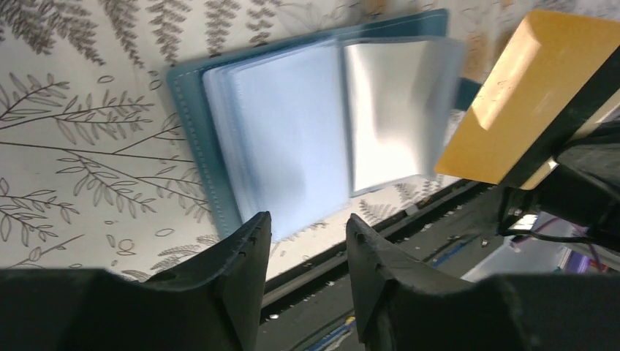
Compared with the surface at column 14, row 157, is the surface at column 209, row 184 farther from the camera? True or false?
true

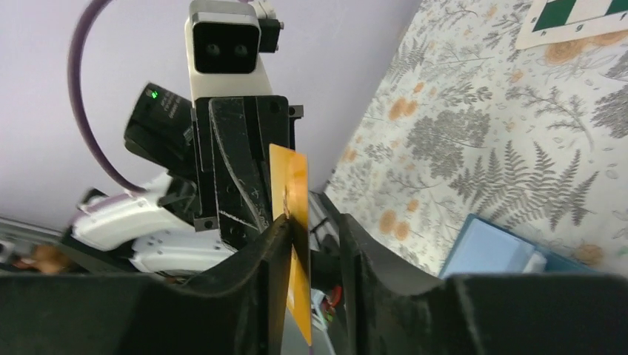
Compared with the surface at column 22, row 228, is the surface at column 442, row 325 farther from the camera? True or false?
false

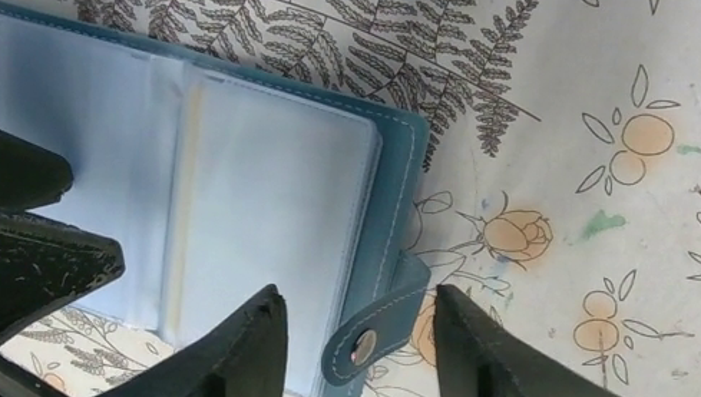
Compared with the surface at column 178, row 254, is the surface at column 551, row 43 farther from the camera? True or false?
false

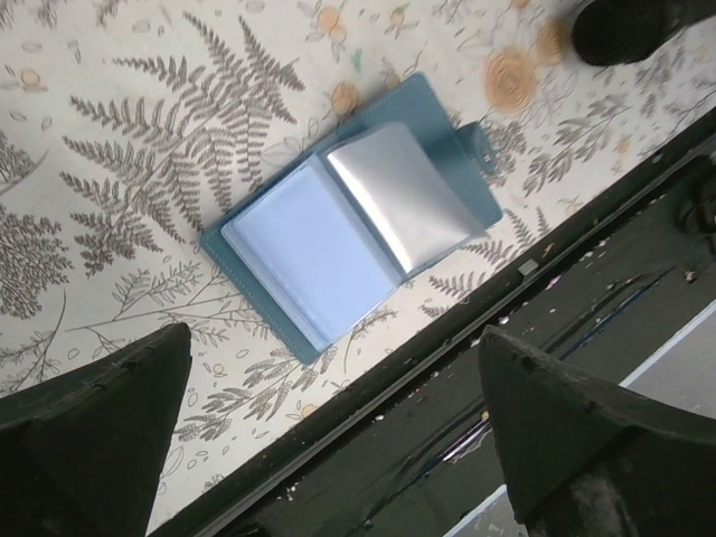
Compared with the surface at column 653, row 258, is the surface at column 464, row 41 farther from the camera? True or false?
false

